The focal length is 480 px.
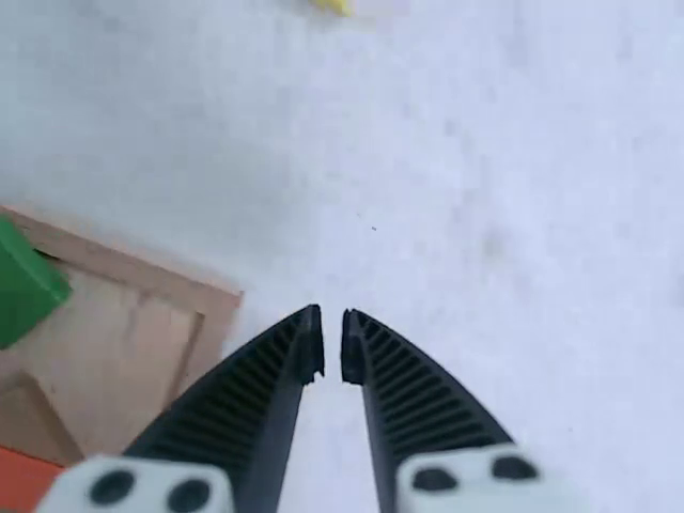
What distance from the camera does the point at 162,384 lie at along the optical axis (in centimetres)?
17.6

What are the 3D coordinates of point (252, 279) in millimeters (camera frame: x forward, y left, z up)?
(169, 36, -8)

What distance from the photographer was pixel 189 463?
0.08 m

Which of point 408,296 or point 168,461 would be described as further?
point 408,296

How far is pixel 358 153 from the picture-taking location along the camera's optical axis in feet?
0.53

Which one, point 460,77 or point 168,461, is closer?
point 168,461

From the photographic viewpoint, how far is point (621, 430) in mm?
174

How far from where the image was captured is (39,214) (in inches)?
6.55

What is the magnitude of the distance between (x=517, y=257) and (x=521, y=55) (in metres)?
0.07

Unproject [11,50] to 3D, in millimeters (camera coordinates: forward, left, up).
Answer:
(158, 113, 68)

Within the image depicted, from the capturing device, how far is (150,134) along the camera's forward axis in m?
0.16

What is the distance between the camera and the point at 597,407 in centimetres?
17.3

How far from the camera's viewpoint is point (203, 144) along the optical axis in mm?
161

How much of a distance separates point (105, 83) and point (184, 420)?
0.401 feet

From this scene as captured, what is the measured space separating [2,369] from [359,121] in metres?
0.16

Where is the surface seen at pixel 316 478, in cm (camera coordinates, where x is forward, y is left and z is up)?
(18.3, 1.4, -8.4)

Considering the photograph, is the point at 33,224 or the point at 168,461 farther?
the point at 33,224

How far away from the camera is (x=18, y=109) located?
16.1cm

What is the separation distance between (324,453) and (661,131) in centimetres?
16.0

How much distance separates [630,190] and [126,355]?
0.598ft

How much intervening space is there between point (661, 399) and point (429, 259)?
0.319 feet
